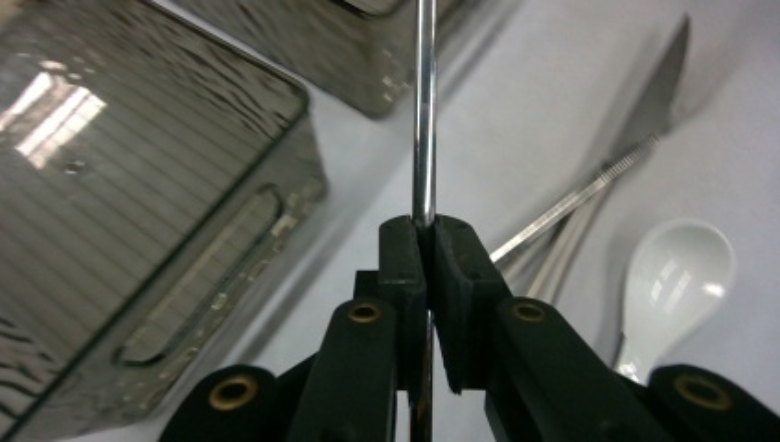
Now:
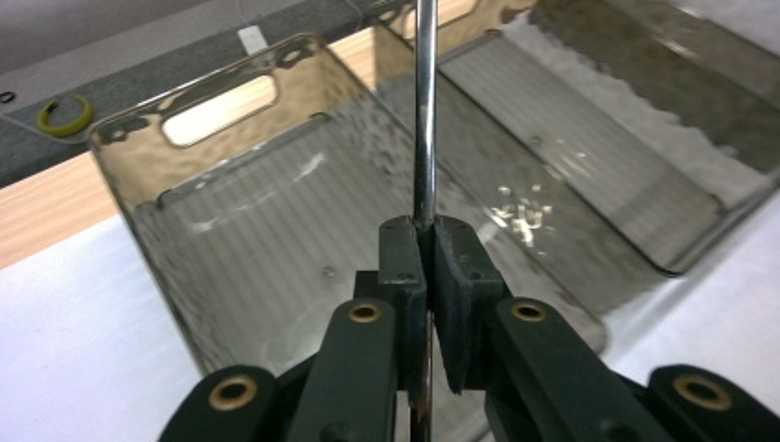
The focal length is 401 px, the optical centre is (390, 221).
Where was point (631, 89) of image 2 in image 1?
out of view
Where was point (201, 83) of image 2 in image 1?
out of view
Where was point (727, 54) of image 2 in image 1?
out of view
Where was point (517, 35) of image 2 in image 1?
out of view
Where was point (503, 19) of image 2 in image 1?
out of view
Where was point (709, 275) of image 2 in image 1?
[492, 47]
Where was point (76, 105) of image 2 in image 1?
out of view
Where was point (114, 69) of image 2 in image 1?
out of view
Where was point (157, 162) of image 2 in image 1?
out of view
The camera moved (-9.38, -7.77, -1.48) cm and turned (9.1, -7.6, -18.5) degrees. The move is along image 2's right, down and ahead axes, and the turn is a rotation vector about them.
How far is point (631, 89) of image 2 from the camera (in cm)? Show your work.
Match in image 1: out of view, so can't triangulate
Estimated depth: about 31.3 cm
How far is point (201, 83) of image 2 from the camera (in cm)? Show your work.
Match in image 1: out of view, so can't triangulate
Estimated depth: about 25.7 cm
